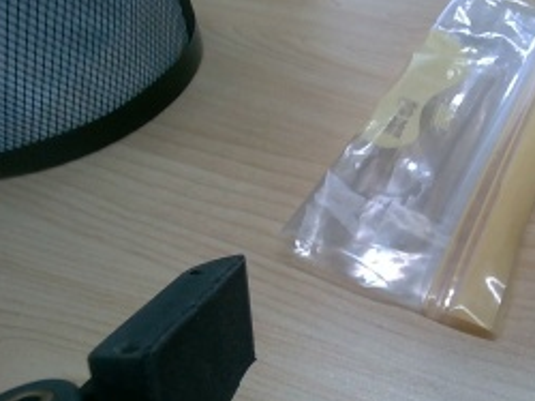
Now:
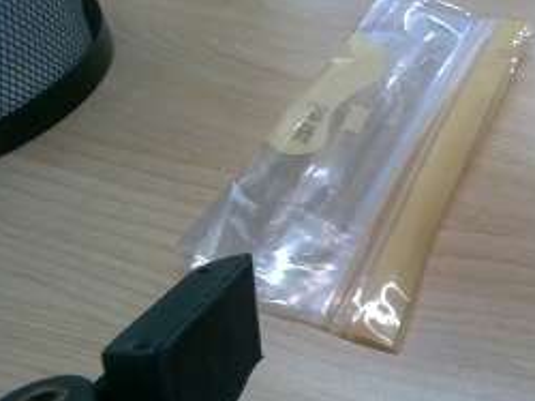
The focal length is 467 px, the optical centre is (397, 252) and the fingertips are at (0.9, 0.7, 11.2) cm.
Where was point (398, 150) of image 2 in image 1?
[484, 146]
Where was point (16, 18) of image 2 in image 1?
[133, 18]
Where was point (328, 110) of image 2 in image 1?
[418, 105]
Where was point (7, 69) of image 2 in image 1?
[123, 65]
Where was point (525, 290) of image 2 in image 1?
out of view
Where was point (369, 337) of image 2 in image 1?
[468, 322]
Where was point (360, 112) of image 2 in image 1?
[446, 109]
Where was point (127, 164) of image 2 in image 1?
[224, 154]
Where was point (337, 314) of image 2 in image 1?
[436, 300]
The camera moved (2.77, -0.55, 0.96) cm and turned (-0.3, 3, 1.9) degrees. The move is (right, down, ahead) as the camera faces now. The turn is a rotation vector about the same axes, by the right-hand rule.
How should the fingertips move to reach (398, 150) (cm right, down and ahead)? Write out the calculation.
Same point in image 1: (484, 146)
Lens distortion: small
Corrected for the turn = (484, 146) rotated by (0.3, -3, -1.9) degrees = (455, 142)
Disparity in x = 455 - 398 = 57 px
Pixels from centre = 455 - 397 = 58 px
Depth = (focal length · move right - pixels from centre · move ahead) / disparity = (467 · 2.77 - 58 · 0.96) / 57 = (1293.59 - 55.68) / 57 = 1237.91 / 57 = 21.7 cm
Right of the camera = (x - centre x) · depth / focal length = (398 - 397) · 21.7 / 467 = 0.0 cm
Down from the camera = (y - centre y) · depth / focal length = (150 - 252) · 21.7 / 467 = -4.7 cm
Offset = (right, down, depth) - fingertips = (0.0, -4.7, 21.7) - (0.9, 0.7, 11.2) = (-0.9, -5.4, 10.5) cm
Between the fingers? no
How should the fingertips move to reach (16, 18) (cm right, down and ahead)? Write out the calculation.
Same point in image 1: (133, 18)
Lens distortion: small
Corrected for the turn = (133, 18) rotated by (0.3, -3, -1.9) degrees = (91, 17)
Disparity in x = 91 - 16 = 75 px
Pixels from centre = 91 - 397 = -306 px
Depth = (focal length · move right - pixels from centre · move ahead) / disparity = (467 · 2.77 - (-306) · 0.96) / 75 = (1293.59 - (-293.76)) / 75 = 1587.35 / 75 = 21.2 cm
Right of the camera ≈ -17.5 cm
Down from the camera ≈ -10.8 cm
Offset = (right, down, depth) - fingertips = (-17.5, -10.8, 21.2) - (0.9, 0.7, 11.2) = (-18.4, -11.5, 10.0) cm
Between the fingers? no
